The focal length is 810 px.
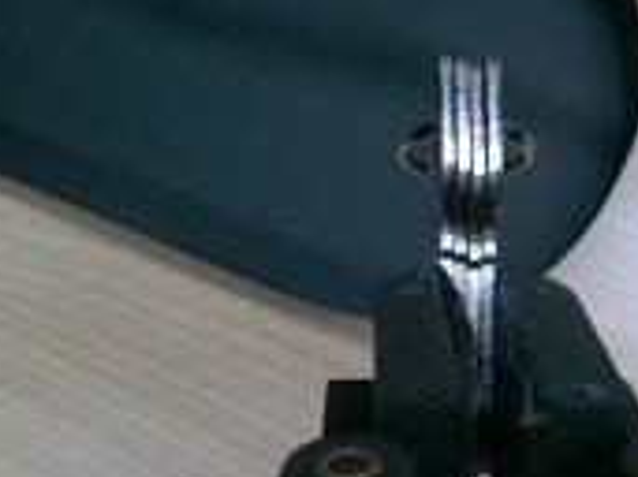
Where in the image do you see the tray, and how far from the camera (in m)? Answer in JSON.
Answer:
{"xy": [136, 31], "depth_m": 0.304}

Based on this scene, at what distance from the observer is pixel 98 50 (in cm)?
30.6

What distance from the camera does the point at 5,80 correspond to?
0.31m

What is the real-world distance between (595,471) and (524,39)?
22.7cm

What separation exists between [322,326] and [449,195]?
18.3 centimetres

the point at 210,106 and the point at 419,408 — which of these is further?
the point at 210,106

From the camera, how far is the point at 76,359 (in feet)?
0.97

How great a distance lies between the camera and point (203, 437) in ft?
0.93

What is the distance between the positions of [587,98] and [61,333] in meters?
0.20

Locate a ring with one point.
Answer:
(527, 158)

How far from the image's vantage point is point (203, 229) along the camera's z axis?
29.0 cm

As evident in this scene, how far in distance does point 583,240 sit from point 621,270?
0.02 metres

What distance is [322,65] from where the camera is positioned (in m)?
0.29

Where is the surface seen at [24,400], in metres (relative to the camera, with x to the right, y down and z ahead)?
(-0.104, 0.058, 0.297)

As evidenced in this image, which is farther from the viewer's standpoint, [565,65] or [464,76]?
[565,65]

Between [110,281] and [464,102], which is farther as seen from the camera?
[110,281]

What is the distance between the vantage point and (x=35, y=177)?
1.001ft

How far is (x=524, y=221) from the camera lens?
271 mm

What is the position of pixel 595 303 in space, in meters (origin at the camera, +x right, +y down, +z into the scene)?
(0.093, 0.022, 0.265)
